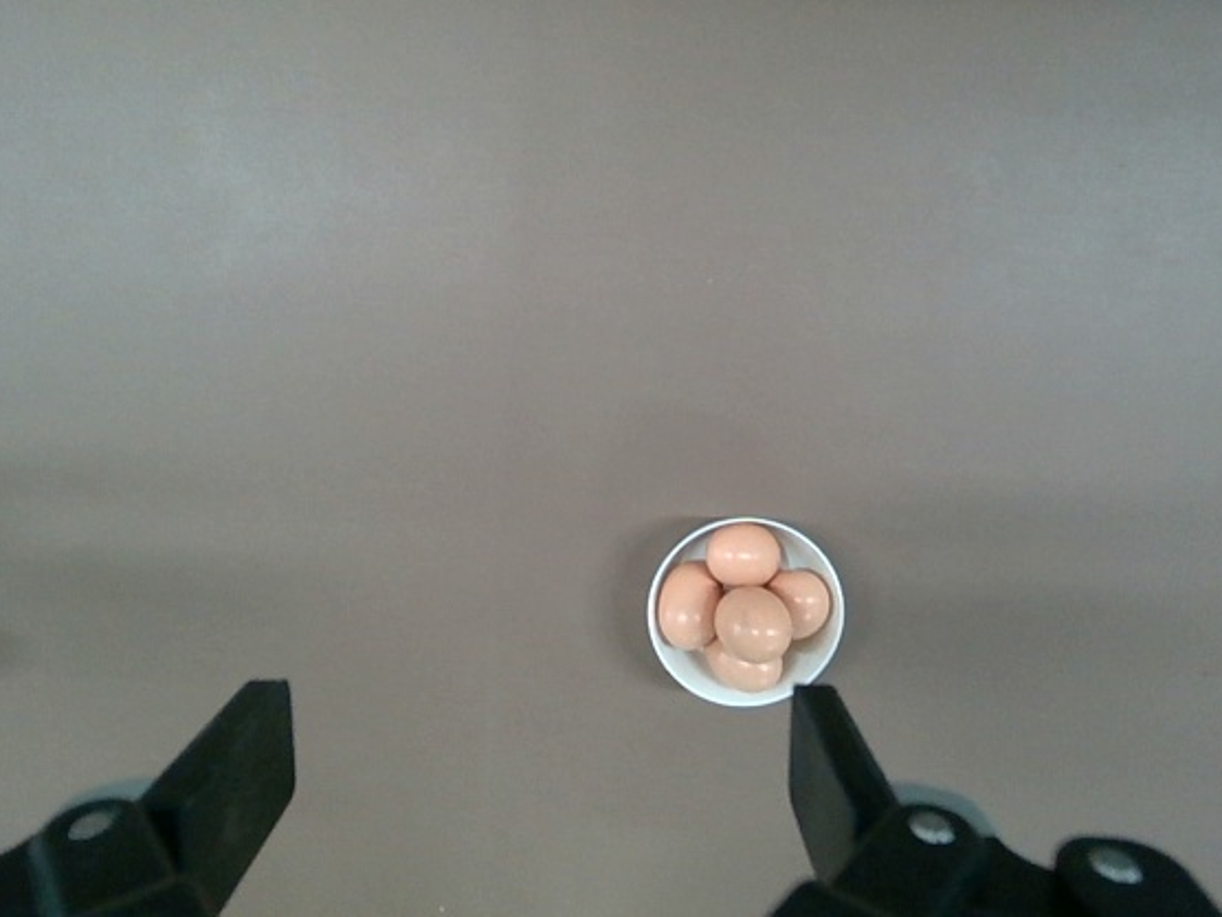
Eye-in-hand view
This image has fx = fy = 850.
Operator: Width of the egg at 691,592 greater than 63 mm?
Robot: nope
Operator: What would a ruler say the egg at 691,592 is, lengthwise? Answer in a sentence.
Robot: The length of the egg at 691,592 is about 53 mm.
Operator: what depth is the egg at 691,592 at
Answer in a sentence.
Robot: The estimated depth of the egg at 691,592 from the camera is 516 mm.
